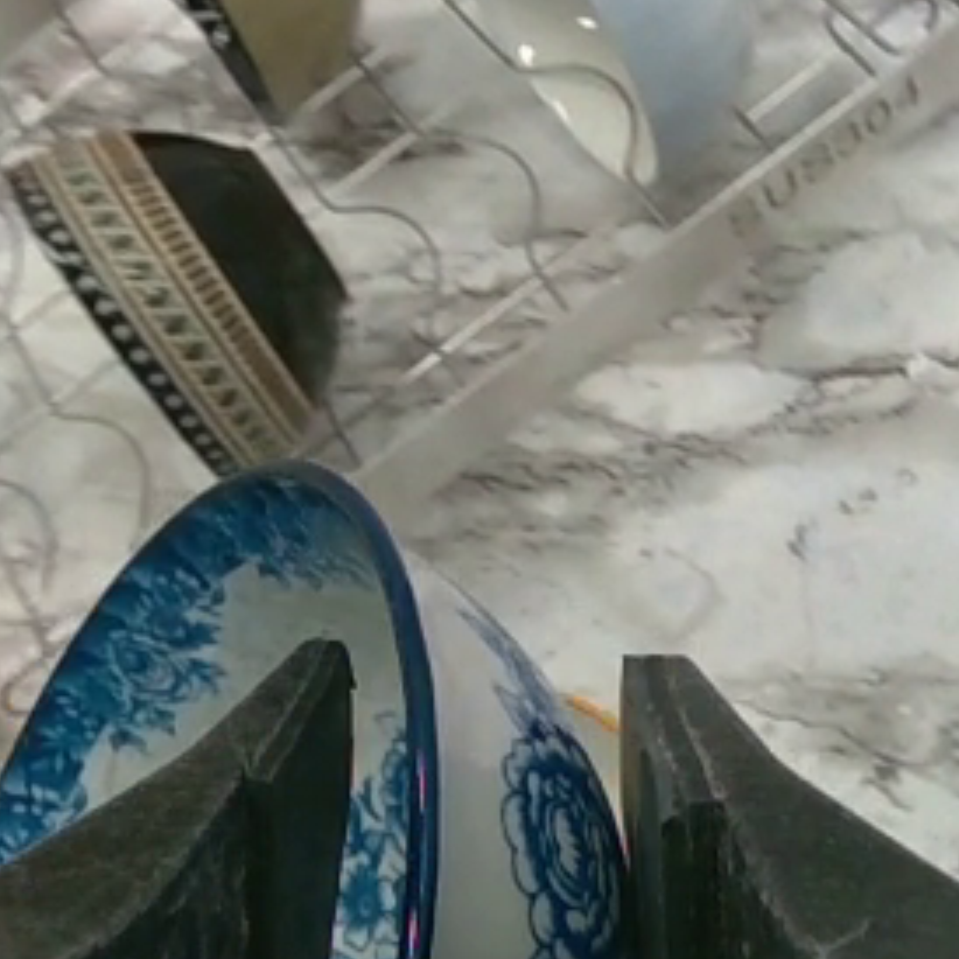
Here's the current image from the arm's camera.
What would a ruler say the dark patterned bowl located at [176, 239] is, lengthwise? 0.095 m.
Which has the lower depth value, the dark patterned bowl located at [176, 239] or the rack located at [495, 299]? The dark patterned bowl.
